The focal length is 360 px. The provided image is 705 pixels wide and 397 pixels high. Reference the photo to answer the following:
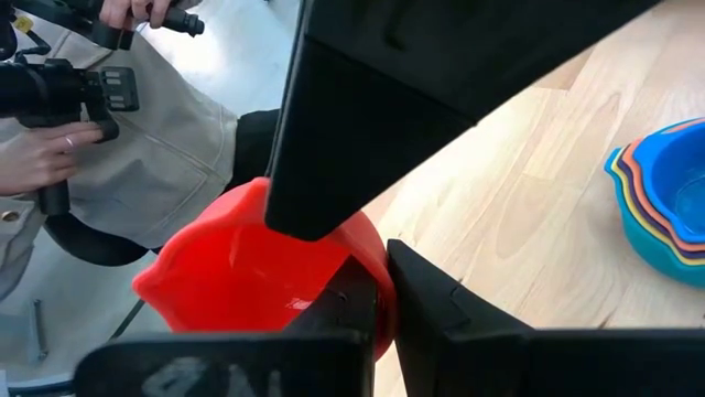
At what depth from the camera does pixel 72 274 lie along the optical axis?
231.0 centimetres

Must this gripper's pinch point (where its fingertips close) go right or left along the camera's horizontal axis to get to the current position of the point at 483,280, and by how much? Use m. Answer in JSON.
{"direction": "right", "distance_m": 0.086}

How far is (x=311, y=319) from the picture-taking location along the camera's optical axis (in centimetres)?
6.0

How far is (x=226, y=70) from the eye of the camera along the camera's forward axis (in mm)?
2569

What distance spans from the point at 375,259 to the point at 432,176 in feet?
0.859

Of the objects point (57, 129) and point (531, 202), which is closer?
point (531, 202)

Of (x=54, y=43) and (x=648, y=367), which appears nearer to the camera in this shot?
(x=648, y=367)

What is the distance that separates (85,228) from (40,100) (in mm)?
317

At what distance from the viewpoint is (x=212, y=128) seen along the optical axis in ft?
2.097

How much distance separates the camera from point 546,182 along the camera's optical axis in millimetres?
271

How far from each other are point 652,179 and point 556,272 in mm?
86

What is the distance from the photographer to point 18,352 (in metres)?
2.111

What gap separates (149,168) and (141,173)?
0.014m

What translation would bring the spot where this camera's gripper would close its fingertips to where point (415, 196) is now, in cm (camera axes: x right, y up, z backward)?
(4.9, 1.9, -22.4)

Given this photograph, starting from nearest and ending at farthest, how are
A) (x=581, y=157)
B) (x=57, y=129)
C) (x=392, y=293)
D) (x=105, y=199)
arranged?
(x=392, y=293), (x=581, y=157), (x=57, y=129), (x=105, y=199)

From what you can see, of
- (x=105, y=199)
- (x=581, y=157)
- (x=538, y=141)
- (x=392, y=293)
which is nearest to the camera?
(x=392, y=293)

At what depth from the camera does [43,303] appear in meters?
2.306

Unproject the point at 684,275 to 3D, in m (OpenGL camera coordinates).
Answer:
(0.161, -0.038, -0.170)

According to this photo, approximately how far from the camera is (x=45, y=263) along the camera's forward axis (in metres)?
2.550

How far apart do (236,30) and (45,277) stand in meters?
2.278

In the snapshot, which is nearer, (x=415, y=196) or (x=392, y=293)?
(x=392, y=293)

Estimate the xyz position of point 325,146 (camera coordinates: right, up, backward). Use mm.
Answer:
(-4, 7, -52)

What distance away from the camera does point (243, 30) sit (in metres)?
2.747

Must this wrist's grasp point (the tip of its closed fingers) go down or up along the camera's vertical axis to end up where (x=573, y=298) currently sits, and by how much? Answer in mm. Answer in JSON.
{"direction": "down", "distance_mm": 46}

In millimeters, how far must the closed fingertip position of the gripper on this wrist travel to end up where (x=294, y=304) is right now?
37

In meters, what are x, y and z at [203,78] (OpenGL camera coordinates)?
(-1.135, 0.899, -2.681)

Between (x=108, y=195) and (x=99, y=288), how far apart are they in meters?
1.951
